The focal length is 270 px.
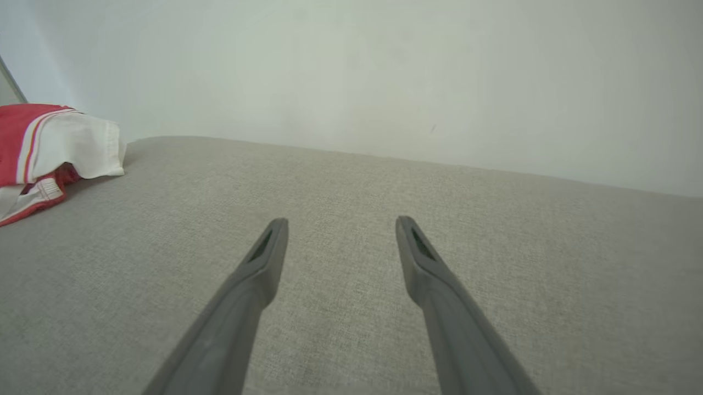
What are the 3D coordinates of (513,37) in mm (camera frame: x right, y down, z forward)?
(234, -264, 381)

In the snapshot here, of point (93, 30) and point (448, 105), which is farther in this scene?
point (93, 30)

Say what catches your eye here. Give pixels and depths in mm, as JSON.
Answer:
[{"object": "garment", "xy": [50, 145], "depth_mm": 307}]

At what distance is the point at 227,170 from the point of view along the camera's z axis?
34.8 cm

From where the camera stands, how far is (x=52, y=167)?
0.298m

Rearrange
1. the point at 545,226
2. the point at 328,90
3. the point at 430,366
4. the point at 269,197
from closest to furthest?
1. the point at 430,366
2. the point at 545,226
3. the point at 269,197
4. the point at 328,90

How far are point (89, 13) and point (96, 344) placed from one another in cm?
93.0

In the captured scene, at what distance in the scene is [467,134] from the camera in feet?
1.561

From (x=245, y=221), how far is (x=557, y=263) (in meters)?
0.257

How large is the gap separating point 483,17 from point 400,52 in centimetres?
12.9

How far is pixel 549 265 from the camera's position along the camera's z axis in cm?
19.3

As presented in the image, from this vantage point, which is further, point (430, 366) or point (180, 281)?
point (180, 281)

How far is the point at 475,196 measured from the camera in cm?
27.4

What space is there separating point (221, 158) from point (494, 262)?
36.8 cm

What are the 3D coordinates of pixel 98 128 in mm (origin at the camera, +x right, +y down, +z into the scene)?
(-350, -125, 358)

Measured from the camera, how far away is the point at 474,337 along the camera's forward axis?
0.063 m

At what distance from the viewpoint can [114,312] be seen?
0.598ft

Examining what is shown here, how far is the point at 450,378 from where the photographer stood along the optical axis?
6.3 cm
